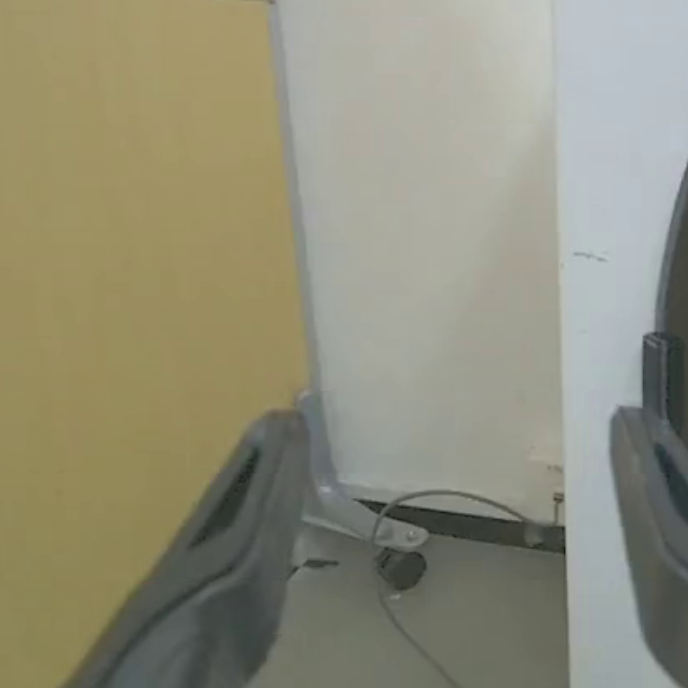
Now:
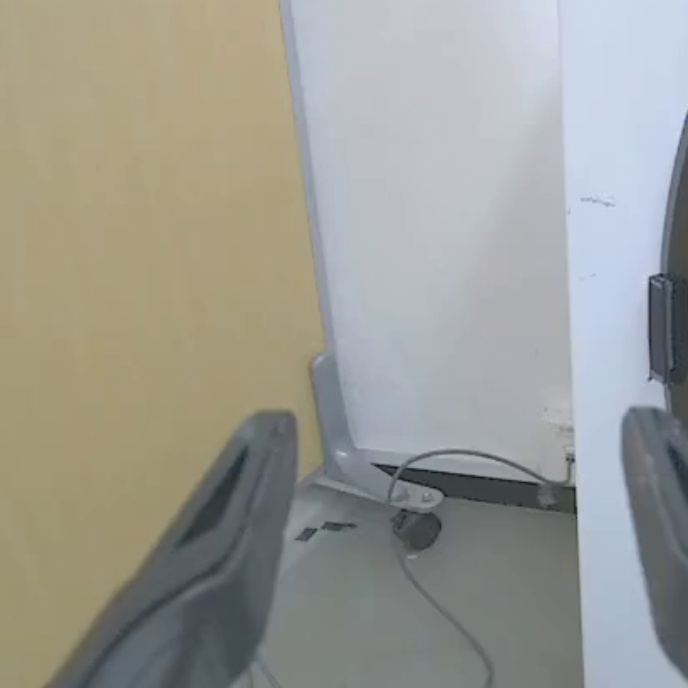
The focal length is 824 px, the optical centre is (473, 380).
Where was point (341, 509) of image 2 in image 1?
[323, 546]
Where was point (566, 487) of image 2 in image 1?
[554, 527]
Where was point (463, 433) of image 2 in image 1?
[449, 471]
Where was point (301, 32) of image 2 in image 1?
[291, 67]
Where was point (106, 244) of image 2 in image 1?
[89, 279]
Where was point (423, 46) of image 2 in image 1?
[414, 83]
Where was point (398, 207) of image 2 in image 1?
[386, 243]
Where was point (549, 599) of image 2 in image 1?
[534, 644]
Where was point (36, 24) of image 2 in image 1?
[22, 57]
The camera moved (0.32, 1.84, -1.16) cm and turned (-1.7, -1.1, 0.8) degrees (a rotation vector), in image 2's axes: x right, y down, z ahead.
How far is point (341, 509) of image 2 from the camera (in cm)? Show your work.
In image 1: (323, 546)
Lens distortion: small
Without the rotation = (323, 546) rotated by (1.7, 1.1, -0.8) degrees = (342, 522)
Shift in y = 522 - 509 = 13 px
Pixels from centre = 522 - 380 = 142 px
Depth = (focal length · move down - pixels from centre · move ahead) / shift = (824 · 1.84 - 142 · (-1.16)) / 13 = (1516.16 - (-164.72)) / 13 = 1680.88 / 13 = 129.3 cm
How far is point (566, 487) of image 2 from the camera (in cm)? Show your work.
In image 1: (554, 527)
Lens distortion: small
Without the rotation = (554, 527) rotated by (1.7, 1.1, -0.8) degrees = (571, 501)
Shift in y = 501 - 487 = 14 px
Pixels from centre = 501 - 380 = 121 px
Depth = (focal length · move down - pixels from centre · move ahead) / shift = (824 · 1.84 - 121 · (-1.16)) / 14 = (1516.16 - (-140.36)) / 14 = 1656.52 / 14 = 118.3 cm
